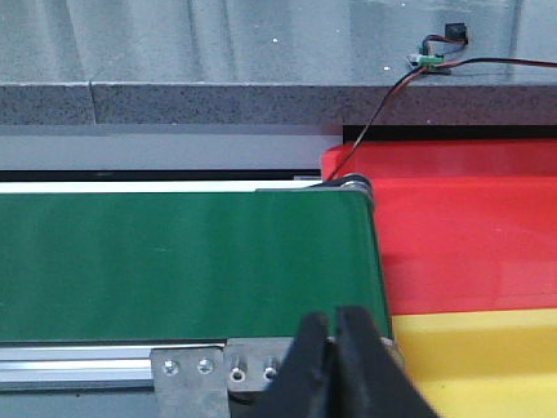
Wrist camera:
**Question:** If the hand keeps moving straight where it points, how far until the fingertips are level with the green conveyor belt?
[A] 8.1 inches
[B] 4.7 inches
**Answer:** A

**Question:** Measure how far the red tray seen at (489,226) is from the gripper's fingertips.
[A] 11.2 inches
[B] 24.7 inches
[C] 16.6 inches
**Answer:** C

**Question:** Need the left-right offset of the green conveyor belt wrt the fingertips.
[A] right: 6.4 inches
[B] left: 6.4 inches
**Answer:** B

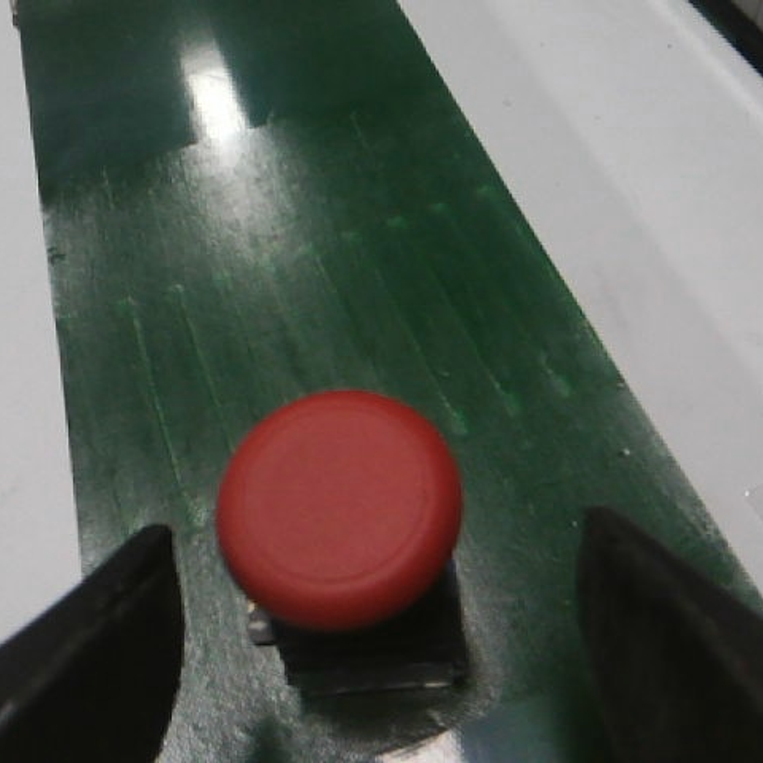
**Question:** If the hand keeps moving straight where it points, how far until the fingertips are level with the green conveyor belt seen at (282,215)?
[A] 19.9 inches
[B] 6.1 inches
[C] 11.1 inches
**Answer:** B

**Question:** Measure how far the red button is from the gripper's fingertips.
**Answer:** 0.6 inches

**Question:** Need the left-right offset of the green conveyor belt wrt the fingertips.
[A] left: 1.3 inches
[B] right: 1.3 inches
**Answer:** A

